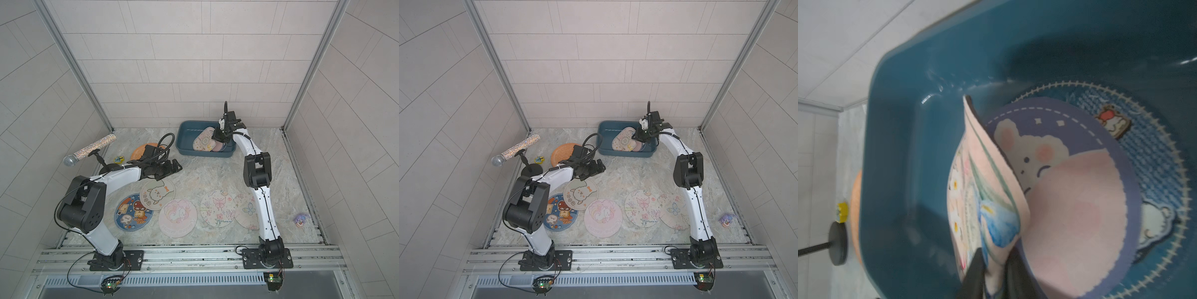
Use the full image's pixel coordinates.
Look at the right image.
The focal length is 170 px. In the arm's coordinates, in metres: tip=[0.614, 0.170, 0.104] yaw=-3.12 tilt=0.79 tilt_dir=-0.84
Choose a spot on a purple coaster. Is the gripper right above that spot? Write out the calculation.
Purple coaster: pixel (1062, 123)
Spot straight below the gripper: (997, 251)
Error right in the picture: about 0.024 m
Error up in the picture: about 0.082 m
Picture right, in the arm's axes = (cos(yaw), sin(yaw)) = (cos(-3.12), sin(-3.12)) = (-1.000, -0.022)
Picture up, in the arm's axes = (-sin(yaw), cos(yaw)) = (0.022, -1.000)
Move = error right * picture right + error up * picture up = 0.024 * (-1.000, -0.022) + 0.082 * (0.022, -1.000) = (-0.022, -0.083) m
New position = tip + move = (0.614, 0.170) + (-0.022, -0.083) = (0.592, 0.087) m
Distance to move = sqrt((-0.022)^2 + (-0.083)^2) = 0.086 m
Lined up (within 0.02 m)? 0.086 >= 0.02, so no
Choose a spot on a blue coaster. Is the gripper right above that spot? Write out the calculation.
Blue coaster: pixel (1152, 160)
Spot straight below the gripper: (997, 251)
Error right in the picture: about 0.080 m
Error up in the picture: about 0.050 m
Picture right, in the arm's axes = (cos(yaw), sin(yaw)) = (cos(-3.12), sin(-3.12)) = (-1.000, -0.022)
Picture up, in the arm's axes = (-sin(yaw), cos(yaw)) = (0.022, -1.000)
Move = error right * picture right + error up * picture up = 0.080 * (-1.000, -0.022) + 0.050 * (0.022, -1.000) = (-0.079, -0.052) m
New position = tip + move = (0.614, 0.170) + (-0.079, -0.052) = (0.535, 0.118) m
Distance to move = sqrt((-0.079)^2 + (-0.052)^2) = 0.095 m
Lined up (within 0.02 m)? 0.095 >= 0.02, so no
